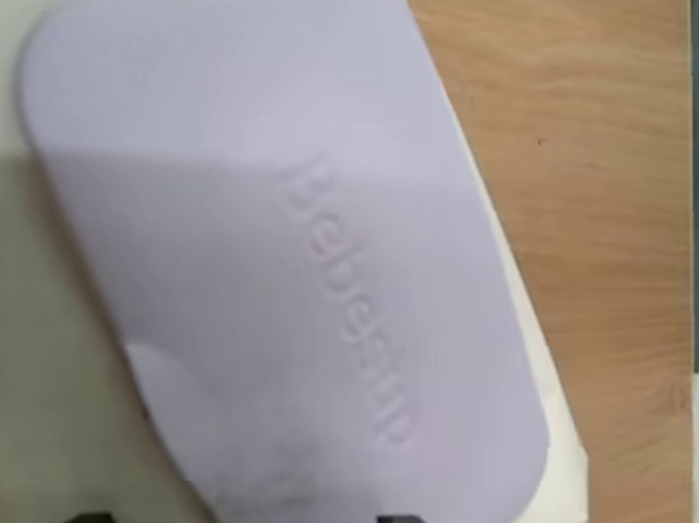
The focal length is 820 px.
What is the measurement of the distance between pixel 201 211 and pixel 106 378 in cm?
2.7

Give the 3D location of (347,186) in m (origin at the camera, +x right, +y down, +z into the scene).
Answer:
(0.000, -0.012, 0.131)

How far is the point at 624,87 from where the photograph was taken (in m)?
0.299

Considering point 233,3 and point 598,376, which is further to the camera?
point 598,376

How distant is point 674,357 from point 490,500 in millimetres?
184

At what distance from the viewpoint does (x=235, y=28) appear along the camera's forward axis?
0.124m

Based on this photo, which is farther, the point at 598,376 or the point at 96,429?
the point at 598,376

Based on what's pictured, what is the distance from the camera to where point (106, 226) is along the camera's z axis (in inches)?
4.31

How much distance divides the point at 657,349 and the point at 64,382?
9.56 inches

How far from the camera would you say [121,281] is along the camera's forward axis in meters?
0.111

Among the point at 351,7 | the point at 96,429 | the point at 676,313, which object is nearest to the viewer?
the point at 96,429

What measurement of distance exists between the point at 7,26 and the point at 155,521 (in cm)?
7.1

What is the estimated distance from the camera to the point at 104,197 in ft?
0.359

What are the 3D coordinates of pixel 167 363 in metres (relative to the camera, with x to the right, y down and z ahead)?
(-0.025, 0.014, 0.114)

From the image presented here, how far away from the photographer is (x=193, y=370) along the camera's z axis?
0.116 meters

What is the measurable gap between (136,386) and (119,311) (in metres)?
0.011

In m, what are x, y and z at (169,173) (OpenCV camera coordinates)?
(-0.025, -0.012, 0.115)

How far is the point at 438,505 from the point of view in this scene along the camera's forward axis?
0.140m

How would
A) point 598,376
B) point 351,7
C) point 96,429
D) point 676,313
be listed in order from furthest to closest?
1. point 676,313
2. point 598,376
3. point 351,7
4. point 96,429

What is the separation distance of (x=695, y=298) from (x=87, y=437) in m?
0.263

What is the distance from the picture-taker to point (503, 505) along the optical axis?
0.151 m

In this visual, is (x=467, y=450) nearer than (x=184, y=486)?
No

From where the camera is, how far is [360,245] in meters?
0.132
